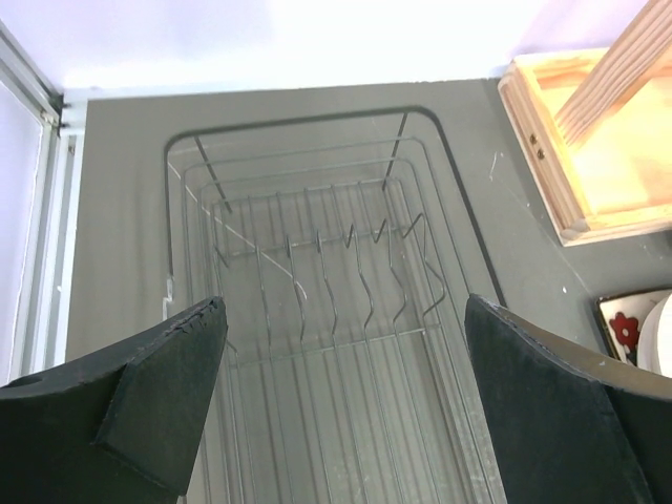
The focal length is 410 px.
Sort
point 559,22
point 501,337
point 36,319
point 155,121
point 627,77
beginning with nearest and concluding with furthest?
point 501,337 → point 627,77 → point 36,319 → point 155,121 → point 559,22

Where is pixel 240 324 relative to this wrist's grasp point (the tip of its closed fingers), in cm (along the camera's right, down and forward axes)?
(-10.1, 5.3, 25.8)

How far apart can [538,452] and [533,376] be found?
17 millimetres

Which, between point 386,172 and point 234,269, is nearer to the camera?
point 234,269

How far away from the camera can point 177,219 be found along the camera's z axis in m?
0.443

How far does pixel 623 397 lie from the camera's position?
63 mm

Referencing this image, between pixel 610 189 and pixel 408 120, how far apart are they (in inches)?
10.22

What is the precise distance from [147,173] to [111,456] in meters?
0.440

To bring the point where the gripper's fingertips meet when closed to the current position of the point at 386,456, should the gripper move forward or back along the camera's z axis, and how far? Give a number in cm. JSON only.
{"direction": "forward", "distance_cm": 22.3}

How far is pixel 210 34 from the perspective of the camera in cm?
46.9

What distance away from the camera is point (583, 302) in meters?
0.443

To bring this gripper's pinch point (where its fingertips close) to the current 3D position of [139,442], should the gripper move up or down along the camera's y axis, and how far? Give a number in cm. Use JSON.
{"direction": "down", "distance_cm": 2.2}

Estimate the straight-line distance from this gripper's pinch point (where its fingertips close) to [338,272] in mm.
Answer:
286

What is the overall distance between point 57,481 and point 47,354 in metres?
0.418

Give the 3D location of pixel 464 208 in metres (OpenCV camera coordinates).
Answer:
(0.143, -0.051, 0.476)

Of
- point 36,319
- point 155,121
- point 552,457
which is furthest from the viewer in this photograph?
point 155,121

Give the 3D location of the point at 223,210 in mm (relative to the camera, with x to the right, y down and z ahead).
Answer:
(-130, -46, 451)

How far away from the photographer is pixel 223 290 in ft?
1.375

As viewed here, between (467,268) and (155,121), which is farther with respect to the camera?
(155,121)

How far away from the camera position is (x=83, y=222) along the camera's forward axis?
0.434 meters

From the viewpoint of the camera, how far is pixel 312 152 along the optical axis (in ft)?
1.599

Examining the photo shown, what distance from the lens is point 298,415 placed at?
0.379 meters

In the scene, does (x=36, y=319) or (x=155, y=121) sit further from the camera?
(x=155, y=121)

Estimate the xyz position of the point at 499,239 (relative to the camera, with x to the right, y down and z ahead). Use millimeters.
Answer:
(179, -14, 464)

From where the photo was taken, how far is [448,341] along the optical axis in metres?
0.417

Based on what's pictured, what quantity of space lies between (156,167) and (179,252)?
0.111m

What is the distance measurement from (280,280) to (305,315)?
0.146ft
